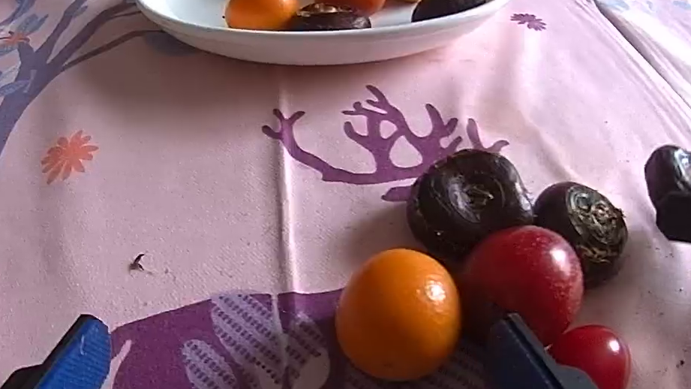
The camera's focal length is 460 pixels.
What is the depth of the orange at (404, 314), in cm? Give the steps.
Physical span ≈ 3.4 cm
Edges: (335, 314), (461, 314)
Span in the image = 461 - 335 = 126 px
Depth = focal length · physical span / span in the image = 460 · 3.4 / 126 = 12.4 cm
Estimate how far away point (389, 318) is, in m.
0.114
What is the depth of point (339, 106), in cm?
21.9
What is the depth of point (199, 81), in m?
0.242
